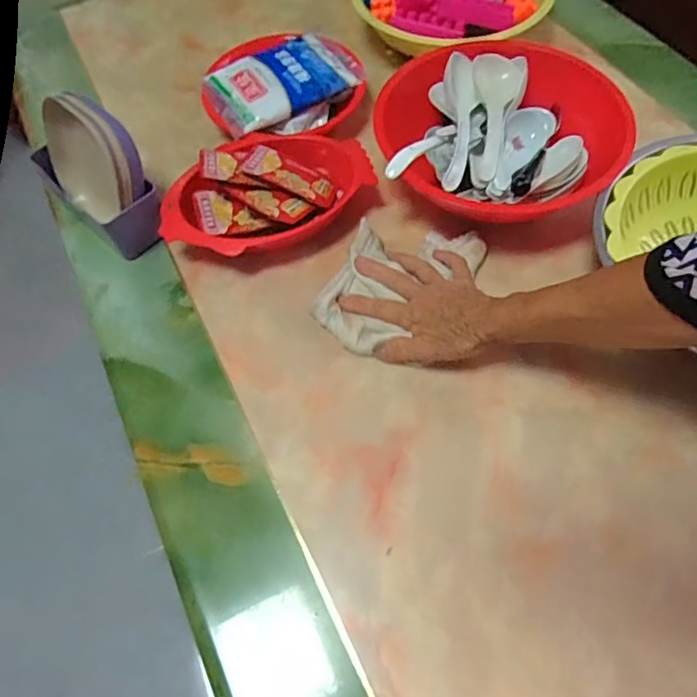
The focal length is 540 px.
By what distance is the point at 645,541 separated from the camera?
40.5 centimetres

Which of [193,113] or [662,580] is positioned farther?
[193,113]

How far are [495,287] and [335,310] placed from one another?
16.0cm

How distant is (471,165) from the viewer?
508 millimetres

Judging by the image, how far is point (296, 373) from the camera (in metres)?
0.497

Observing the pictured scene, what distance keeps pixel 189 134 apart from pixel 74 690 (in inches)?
33.03

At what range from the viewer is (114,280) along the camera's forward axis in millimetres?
553

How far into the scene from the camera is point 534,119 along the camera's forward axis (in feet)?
1.812

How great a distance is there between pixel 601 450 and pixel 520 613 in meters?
0.151

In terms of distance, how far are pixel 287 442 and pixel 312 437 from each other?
0.022 meters

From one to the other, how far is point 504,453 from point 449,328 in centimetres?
11.5

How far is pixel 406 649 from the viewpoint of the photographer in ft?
1.255

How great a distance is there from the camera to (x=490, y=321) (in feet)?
1.395

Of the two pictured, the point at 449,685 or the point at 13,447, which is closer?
the point at 449,685

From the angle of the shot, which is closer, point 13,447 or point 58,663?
point 58,663

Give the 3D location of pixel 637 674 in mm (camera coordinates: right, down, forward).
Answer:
(197, 222, 366)

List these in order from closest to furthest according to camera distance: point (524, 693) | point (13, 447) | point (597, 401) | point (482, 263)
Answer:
1. point (524, 693)
2. point (597, 401)
3. point (482, 263)
4. point (13, 447)

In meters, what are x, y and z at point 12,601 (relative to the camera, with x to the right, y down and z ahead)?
(-0.534, 0.403, 0.854)

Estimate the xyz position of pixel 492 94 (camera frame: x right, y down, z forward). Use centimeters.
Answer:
(15.5, -27.2, 57.5)

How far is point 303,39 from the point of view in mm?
648

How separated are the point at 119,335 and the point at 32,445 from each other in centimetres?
55.8

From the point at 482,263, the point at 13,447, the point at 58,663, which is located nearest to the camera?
the point at 482,263

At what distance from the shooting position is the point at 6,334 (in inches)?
36.81
